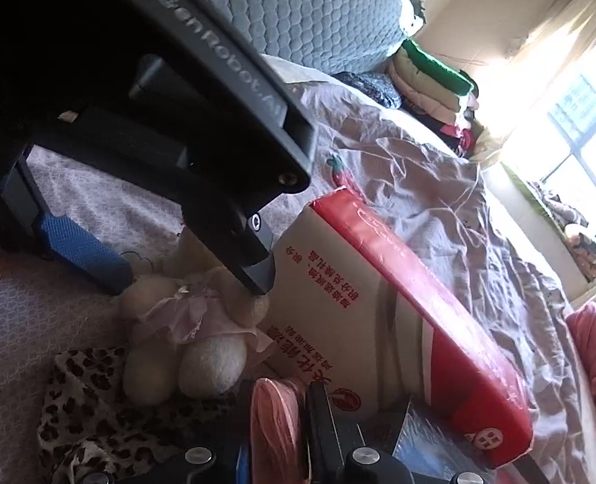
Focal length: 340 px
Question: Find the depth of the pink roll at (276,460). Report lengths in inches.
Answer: 3.1 inches

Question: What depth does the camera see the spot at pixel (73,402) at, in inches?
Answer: 3.6 inches

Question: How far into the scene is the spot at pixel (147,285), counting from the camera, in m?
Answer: 0.120 meters

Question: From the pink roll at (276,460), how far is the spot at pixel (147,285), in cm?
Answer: 8.0 centimeters

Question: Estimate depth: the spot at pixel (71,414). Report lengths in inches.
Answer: 3.5 inches

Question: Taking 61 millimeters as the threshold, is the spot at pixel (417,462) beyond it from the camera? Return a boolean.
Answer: True

